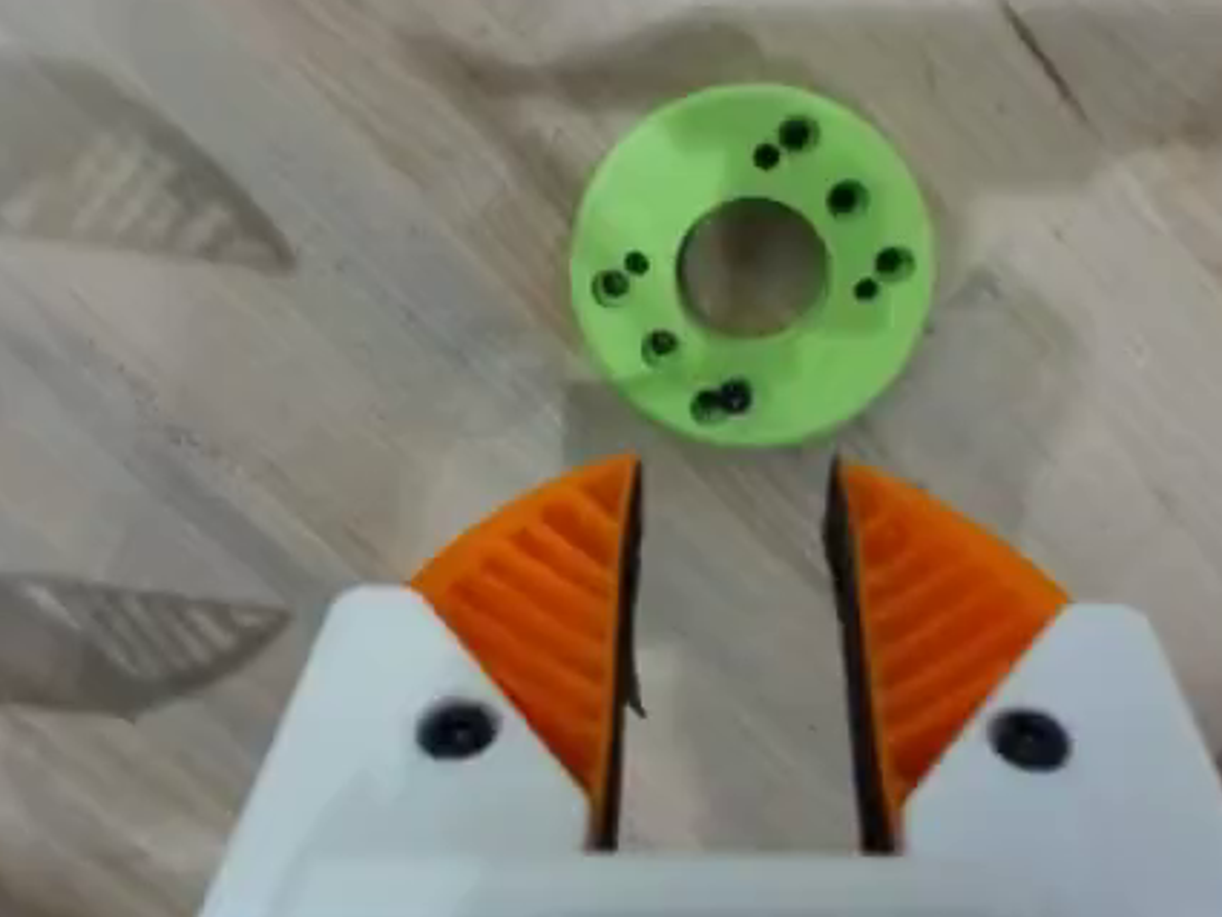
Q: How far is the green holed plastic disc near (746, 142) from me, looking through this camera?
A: 243 mm
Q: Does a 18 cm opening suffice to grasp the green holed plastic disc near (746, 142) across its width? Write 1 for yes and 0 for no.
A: 1
